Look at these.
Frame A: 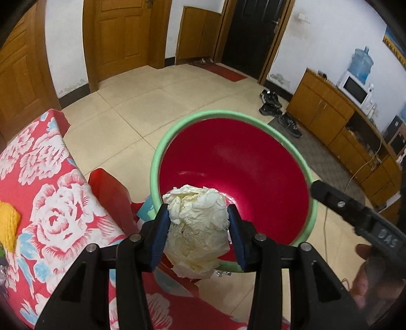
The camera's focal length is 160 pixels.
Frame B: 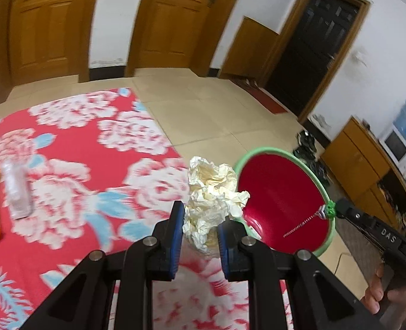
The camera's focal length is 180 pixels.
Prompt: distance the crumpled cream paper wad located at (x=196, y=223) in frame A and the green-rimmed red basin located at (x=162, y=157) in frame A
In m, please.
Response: 0.122 meters

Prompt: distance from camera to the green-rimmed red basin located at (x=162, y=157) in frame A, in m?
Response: 0.200 meters

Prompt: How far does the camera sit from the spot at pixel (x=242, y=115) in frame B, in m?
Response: 1.621 meters

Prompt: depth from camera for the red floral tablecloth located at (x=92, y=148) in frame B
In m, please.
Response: 0.219 meters

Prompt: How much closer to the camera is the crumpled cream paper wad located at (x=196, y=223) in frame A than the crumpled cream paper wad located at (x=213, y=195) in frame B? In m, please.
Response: 0.027 meters

